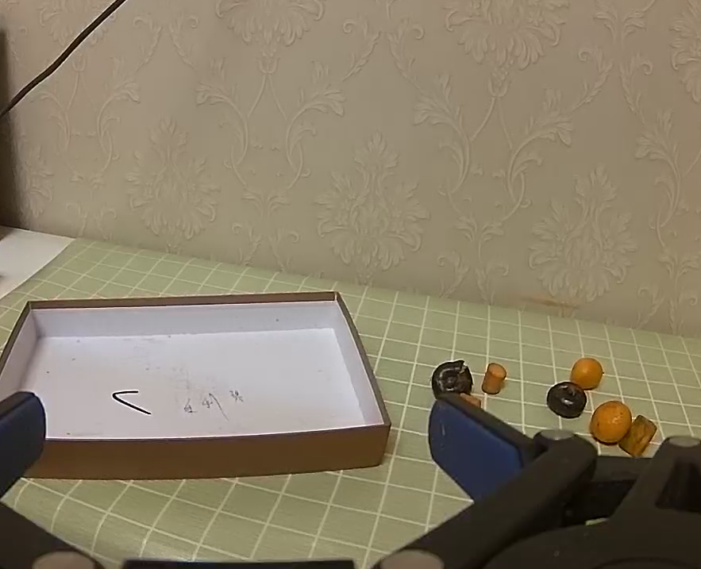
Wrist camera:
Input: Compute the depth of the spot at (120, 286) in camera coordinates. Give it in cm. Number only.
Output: 65.7
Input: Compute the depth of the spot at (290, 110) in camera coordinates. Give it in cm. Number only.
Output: 65.5
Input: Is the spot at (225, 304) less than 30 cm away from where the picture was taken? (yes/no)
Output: no
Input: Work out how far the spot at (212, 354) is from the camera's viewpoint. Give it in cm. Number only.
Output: 56.2
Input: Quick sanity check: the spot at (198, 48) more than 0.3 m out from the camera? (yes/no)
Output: yes
